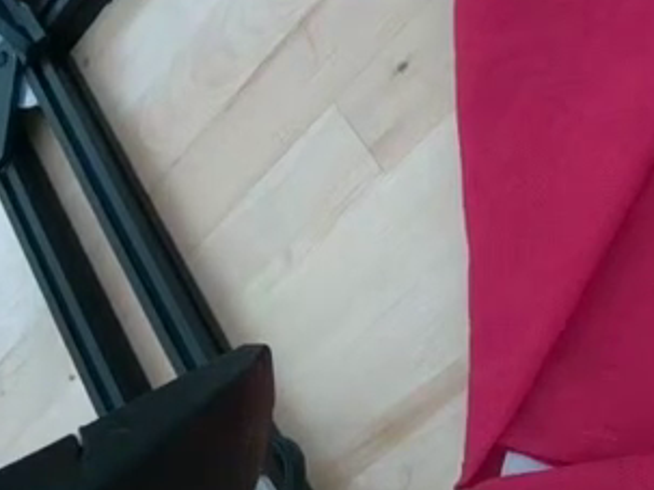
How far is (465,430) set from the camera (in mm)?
277

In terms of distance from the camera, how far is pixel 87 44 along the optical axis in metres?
0.444

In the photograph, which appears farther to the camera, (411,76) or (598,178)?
(411,76)

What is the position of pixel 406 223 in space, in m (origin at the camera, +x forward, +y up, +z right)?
(0.303, 0.009, 0.036)

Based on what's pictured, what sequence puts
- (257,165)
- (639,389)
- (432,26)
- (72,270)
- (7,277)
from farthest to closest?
1. (7,277)
2. (72,270)
3. (257,165)
4. (432,26)
5. (639,389)

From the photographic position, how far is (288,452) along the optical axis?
31.2 cm

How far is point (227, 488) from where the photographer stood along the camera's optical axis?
0.092 metres

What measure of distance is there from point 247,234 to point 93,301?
10.1 centimetres

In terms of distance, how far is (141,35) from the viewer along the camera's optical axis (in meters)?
0.416

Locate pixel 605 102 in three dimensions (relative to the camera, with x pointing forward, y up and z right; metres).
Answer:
(0.239, 0.052, 0.100)

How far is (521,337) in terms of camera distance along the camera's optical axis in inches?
9.69

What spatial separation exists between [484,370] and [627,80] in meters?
0.118

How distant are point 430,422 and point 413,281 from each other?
5.9cm

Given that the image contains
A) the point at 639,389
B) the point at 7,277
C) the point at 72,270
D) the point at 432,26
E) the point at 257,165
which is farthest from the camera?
the point at 7,277

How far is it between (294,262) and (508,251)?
4.59 inches

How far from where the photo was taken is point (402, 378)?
0.296 m

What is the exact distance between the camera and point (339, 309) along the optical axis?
0.319 metres

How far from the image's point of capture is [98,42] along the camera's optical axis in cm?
43.8

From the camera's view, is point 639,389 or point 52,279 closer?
point 639,389

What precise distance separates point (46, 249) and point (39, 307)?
0.047 metres

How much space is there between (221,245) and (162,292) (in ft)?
0.118

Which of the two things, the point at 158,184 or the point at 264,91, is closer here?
the point at 264,91

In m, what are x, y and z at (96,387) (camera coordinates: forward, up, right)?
(0.382, -0.073, -0.116)
